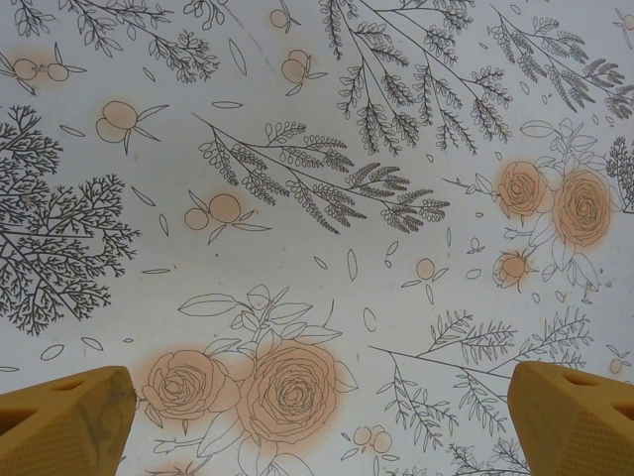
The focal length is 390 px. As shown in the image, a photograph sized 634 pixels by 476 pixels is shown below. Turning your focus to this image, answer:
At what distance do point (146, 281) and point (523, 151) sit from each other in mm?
179

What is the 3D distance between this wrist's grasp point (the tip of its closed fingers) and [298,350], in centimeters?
6.4

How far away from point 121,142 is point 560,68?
0.206 metres

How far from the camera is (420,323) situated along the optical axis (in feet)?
0.567

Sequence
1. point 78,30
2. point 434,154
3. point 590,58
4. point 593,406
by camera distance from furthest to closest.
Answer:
point 590,58
point 434,154
point 78,30
point 593,406

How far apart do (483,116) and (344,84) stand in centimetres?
7.0

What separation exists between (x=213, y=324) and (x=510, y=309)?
13.9cm

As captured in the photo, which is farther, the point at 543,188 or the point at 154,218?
the point at 543,188

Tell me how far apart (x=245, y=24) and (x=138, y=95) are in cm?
4.9

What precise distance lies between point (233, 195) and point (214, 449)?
3.80 inches

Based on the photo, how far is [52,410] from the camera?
7.0cm

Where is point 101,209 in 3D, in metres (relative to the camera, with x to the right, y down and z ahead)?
(-0.073, -0.010, 0.134)

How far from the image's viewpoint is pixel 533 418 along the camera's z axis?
0.084 m

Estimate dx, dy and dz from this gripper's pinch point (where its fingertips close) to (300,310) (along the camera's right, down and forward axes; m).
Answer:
(-0.007, -0.006, 0.063)

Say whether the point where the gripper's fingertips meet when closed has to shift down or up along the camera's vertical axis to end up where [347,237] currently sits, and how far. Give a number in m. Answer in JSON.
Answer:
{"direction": "up", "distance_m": 0.035}

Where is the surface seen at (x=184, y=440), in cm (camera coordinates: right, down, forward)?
(-4.8, 7.5, 14.4)

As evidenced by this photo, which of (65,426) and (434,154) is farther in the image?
(434,154)

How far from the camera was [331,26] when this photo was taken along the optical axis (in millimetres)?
157

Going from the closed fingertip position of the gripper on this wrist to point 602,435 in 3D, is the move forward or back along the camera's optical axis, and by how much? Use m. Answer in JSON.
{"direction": "back", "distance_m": 0.029}

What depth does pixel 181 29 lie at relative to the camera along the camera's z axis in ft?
0.461

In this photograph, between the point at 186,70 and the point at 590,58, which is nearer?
the point at 186,70

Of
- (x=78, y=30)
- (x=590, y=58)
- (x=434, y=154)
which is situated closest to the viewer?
(x=78, y=30)

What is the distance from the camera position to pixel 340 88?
159 mm

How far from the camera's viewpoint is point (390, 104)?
0.544 ft

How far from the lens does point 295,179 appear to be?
0.506 feet

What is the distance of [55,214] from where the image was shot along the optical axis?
13.0 centimetres

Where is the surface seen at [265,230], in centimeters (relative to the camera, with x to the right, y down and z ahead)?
(-1.8, -0.3, 15.1)
